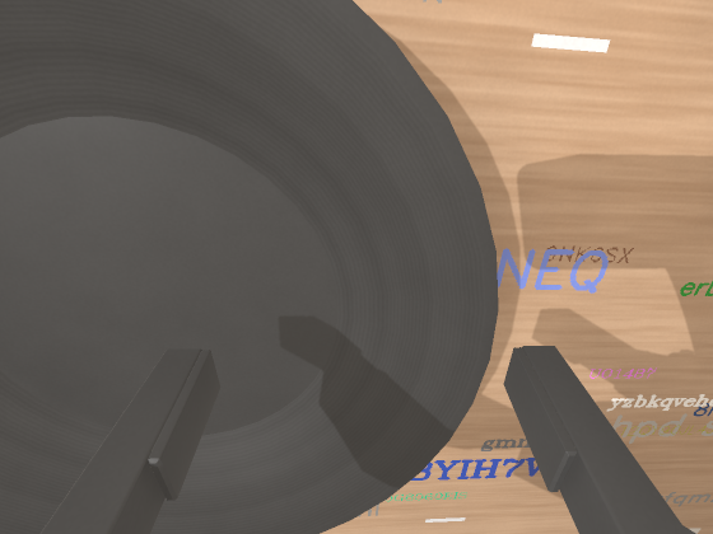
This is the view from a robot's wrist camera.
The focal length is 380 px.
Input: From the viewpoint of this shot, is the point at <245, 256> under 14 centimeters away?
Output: Yep
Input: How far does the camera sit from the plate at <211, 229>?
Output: Roughly 10.0 centimeters
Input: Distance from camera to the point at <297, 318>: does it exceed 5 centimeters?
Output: Yep
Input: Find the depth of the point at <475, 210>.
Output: Roughly 8.0 centimeters
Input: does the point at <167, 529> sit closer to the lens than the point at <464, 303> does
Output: Nope
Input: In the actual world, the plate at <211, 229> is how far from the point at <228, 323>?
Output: Roughly 3.0 centimeters
